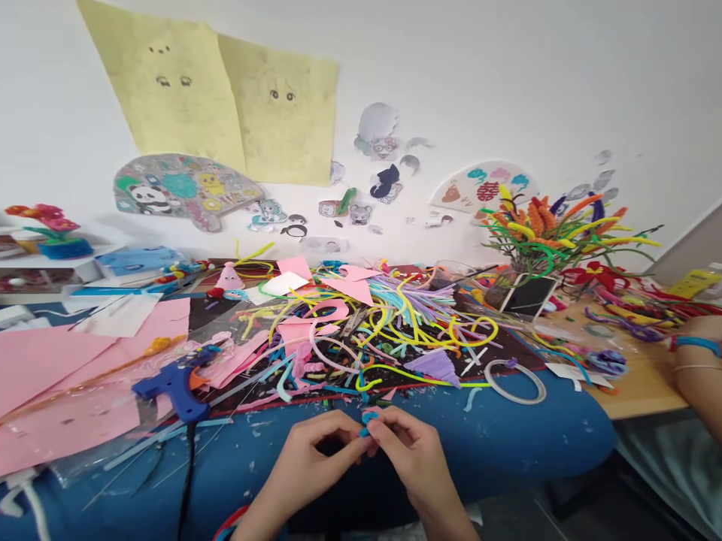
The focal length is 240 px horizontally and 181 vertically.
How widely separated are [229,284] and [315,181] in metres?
0.390

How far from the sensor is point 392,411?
0.860 ft

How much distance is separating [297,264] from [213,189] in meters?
0.304

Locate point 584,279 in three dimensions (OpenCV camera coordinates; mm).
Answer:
(625, 33, 673)

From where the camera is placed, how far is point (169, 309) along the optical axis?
463 mm

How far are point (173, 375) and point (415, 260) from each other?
692 mm

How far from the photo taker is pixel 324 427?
23.6 centimetres

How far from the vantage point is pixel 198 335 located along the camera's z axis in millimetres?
415

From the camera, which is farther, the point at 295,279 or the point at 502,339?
the point at 295,279

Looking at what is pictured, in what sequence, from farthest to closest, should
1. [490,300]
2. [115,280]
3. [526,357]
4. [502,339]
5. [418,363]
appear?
[490,300] > [115,280] > [502,339] > [526,357] > [418,363]

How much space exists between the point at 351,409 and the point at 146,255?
638 mm

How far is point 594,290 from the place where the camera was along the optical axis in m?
0.787

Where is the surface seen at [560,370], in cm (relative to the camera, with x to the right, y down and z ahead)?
(35.4, 23.5, 41.8)

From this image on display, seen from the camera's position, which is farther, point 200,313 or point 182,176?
point 182,176

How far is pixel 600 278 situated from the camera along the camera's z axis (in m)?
0.638

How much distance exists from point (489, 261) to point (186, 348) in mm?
932

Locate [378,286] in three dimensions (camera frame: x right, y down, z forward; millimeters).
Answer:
(42, 52, 577)

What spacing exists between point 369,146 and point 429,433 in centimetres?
69.5

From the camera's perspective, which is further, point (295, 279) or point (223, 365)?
point (295, 279)

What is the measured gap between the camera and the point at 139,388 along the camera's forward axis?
0.952 ft

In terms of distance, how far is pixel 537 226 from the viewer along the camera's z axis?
508 mm

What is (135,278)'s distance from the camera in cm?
53.7

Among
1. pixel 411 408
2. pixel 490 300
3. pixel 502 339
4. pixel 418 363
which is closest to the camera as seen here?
pixel 411 408
